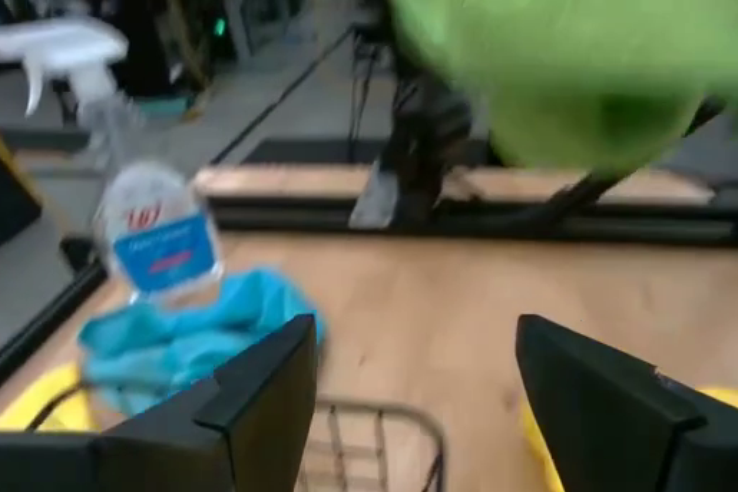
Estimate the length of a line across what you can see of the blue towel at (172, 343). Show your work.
Physical size: about 21.2 cm
Edges: (85, 377), (302, 295)
Size in pixels = sqrt((302 - 85)^2 + (377 - 295)^2) = 232 px
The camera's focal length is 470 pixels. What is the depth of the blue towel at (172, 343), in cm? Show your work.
Distance = focal length * physical size / size in pixels = 470 * 21.2 / 232 = 42.9 cm
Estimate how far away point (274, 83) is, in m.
4.042
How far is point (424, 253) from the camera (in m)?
0.535
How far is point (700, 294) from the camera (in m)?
0.443
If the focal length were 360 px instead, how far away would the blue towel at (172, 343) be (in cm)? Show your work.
Distance = focal length * physical size / size in pixels = 360 * 21.2 / 232 = 32.9 cm
